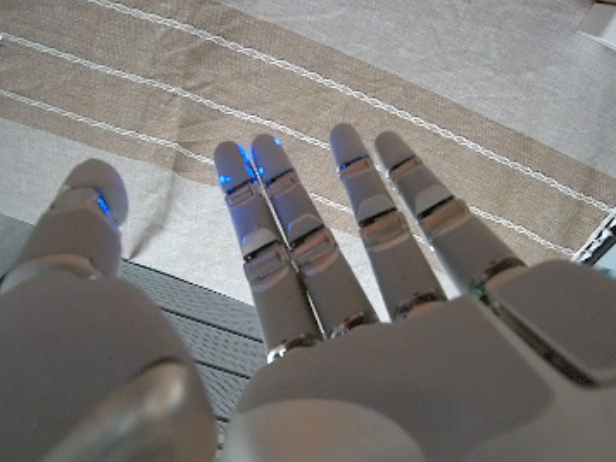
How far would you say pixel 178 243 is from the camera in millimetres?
920

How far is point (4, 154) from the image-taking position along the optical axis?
0.847 metres

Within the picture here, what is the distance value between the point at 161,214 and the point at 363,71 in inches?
20.83

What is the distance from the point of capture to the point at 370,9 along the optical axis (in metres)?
0.653

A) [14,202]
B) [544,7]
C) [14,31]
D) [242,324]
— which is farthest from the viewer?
[242,324]

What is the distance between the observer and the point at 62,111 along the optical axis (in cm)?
78.5

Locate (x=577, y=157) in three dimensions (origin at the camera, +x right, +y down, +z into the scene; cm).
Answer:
(52.6, -13.2, 75.1)

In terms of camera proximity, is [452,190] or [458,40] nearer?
[458,40]

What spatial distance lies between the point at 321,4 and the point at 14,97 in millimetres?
641

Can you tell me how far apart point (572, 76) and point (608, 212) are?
290 mm

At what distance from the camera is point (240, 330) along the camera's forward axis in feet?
6.161

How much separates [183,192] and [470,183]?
2.004 feet

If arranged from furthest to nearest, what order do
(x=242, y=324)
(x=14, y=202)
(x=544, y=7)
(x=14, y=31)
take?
(x=242, y=324) > (x=14, y=202) > (x=14, y=31) > (x=544, y=7)

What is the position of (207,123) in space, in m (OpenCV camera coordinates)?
(-0.200, -0.198, 0.767)

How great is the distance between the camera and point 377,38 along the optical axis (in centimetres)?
67.5

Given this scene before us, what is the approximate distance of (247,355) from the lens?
180.4 cm

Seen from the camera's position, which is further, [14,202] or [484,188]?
[14,202]

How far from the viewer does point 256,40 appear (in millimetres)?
687

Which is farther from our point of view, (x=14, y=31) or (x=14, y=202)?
(x=14, y=202)

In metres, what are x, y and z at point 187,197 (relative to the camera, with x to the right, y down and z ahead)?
(-0.268, -0.069, 0.853)

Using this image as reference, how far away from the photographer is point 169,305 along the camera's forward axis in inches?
71.59

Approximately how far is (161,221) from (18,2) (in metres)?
0.451

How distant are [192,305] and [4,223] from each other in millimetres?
811
